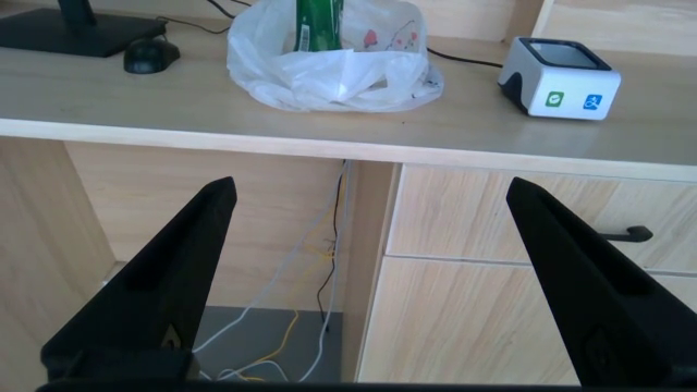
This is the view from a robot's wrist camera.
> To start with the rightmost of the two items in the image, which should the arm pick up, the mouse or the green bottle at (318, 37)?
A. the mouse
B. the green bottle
B
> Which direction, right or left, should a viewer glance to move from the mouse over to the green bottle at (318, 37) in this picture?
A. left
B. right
B
